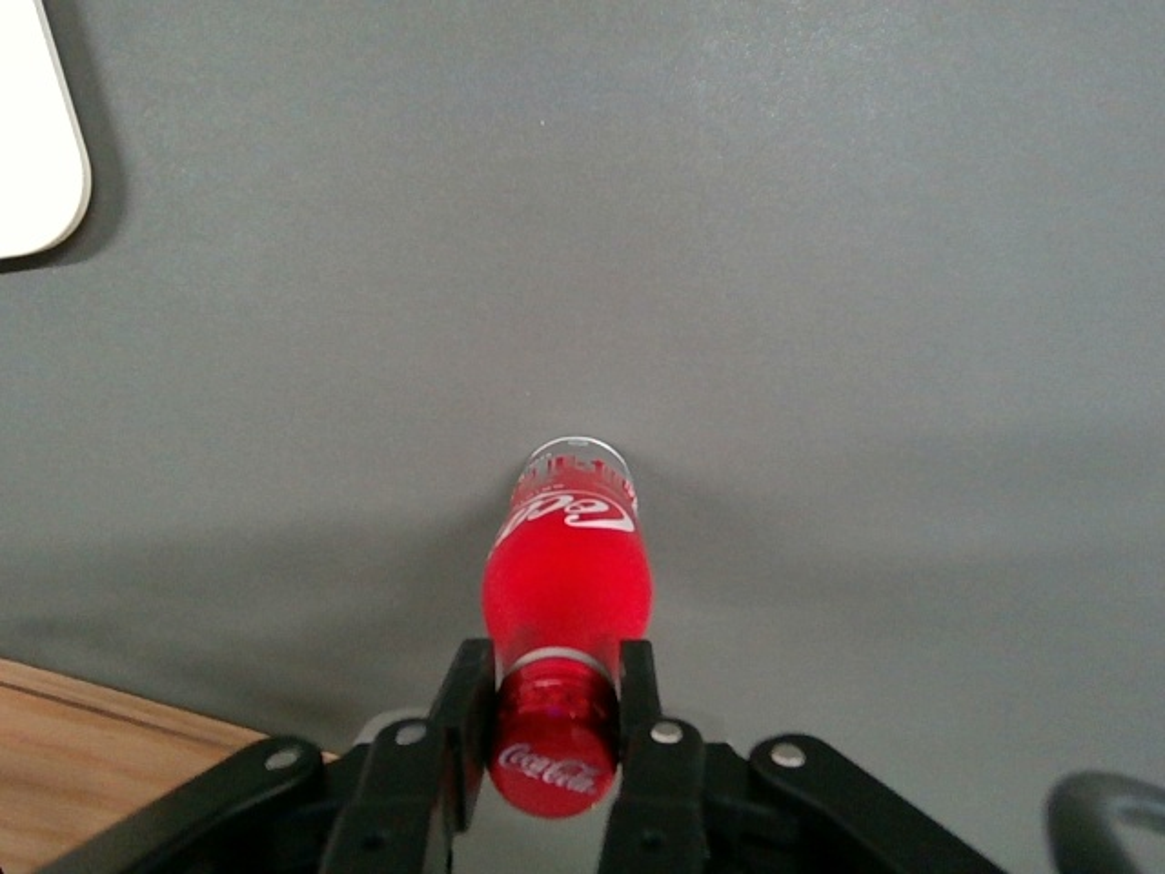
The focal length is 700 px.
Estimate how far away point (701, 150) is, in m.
0.289
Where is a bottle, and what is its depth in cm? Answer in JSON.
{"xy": [568, 574], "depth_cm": 17.7}
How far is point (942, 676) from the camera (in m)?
0.344
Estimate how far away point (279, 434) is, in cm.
30.2
